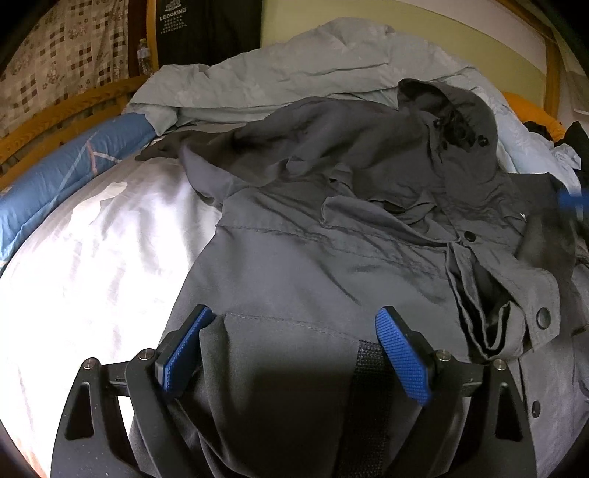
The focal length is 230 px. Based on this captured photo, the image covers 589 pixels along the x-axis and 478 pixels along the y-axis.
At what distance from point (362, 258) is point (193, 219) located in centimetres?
15.8

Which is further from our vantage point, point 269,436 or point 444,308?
point 444,308

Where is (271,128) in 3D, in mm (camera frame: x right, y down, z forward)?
(-29, -165, 286)

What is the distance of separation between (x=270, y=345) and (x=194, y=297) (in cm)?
5.5

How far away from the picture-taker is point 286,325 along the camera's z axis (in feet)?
0.361

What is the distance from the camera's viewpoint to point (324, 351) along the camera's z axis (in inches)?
3.96

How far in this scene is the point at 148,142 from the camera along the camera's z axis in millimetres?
489

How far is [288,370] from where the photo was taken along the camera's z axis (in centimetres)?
9.4

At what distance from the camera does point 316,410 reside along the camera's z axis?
0.273 ft

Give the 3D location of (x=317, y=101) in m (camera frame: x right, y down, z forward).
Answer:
(0.033, -0.193, 0.257)

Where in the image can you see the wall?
[405, 26]

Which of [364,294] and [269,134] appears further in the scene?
[269,134]

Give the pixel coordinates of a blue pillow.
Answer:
(66, 161)

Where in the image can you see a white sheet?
(85, 257)

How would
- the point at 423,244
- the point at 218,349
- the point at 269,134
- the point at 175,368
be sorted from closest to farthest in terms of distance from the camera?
the point at 175,368 < the point at 218,349 < the point at 423,244 < the point at 269,134

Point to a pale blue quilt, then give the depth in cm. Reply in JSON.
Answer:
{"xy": [294, 70], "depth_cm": 45.5}

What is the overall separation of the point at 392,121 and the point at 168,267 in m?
0.307

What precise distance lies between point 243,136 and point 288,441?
350mm

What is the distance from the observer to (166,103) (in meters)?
0.468

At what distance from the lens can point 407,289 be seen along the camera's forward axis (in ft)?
0.418

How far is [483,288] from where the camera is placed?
0.115 m
